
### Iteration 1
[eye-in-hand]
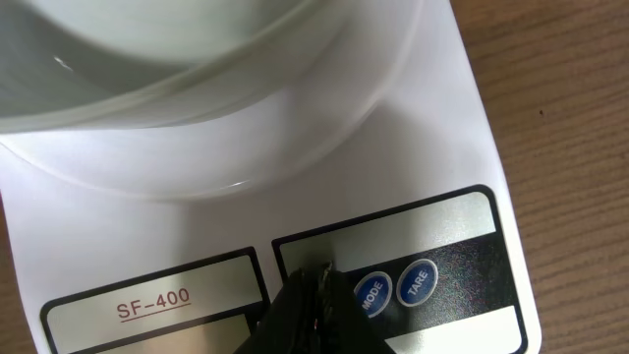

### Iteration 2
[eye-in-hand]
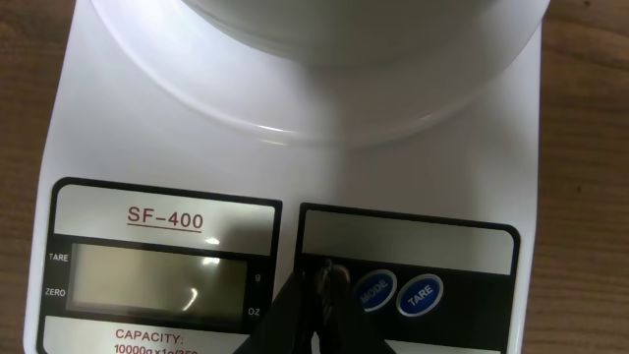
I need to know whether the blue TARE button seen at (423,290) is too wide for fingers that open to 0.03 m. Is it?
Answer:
no
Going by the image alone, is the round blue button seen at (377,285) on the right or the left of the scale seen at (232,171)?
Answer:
right
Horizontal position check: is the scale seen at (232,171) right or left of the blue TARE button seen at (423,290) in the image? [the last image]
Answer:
left
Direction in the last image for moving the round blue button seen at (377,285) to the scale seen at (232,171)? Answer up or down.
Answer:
up
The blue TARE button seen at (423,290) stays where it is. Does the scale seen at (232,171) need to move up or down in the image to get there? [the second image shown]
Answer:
down
